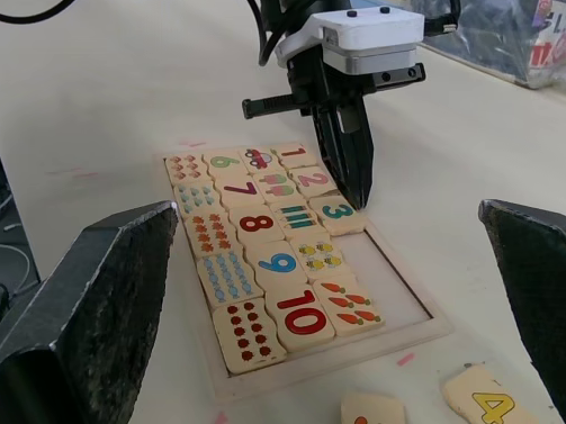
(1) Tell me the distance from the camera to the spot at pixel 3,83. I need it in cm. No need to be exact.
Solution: It's 40 centimeters away.
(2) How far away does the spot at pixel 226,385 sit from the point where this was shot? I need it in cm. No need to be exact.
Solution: That's 19 centimeters.
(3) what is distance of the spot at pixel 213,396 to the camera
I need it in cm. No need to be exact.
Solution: 19 centimeters.
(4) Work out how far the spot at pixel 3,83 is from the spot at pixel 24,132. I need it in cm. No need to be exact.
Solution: About 10 centimeters.
